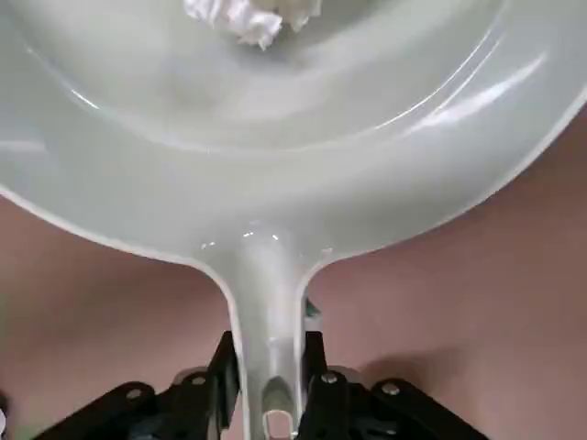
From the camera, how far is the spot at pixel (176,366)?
Around 49.7cm.

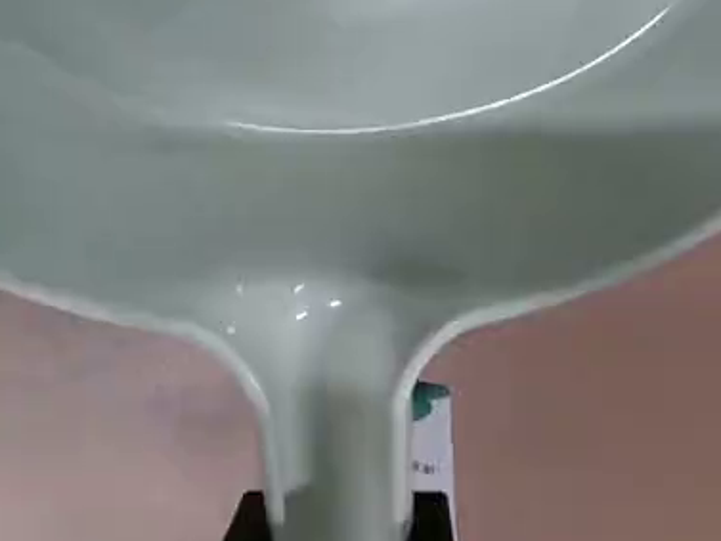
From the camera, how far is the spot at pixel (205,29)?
Around 17.1cm.

